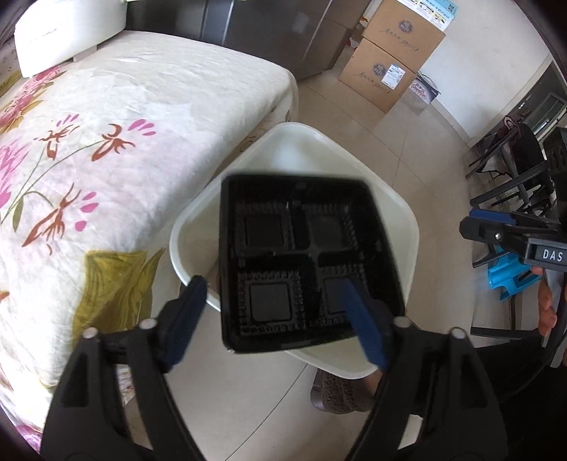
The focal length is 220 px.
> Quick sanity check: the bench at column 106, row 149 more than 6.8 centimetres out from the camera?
yep
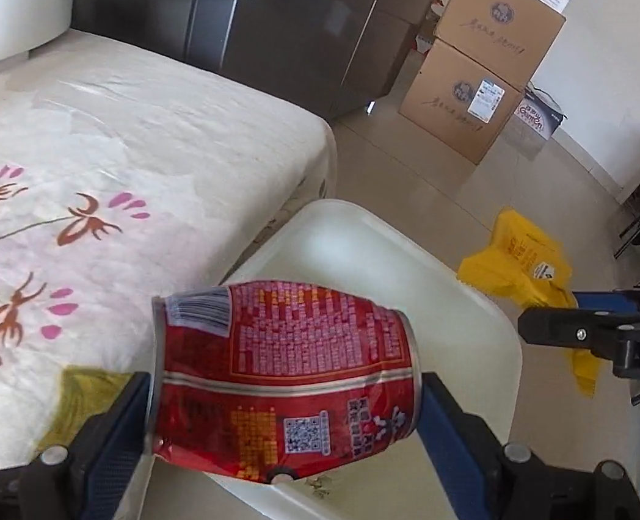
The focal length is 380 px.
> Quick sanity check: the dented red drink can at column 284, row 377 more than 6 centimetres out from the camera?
yep
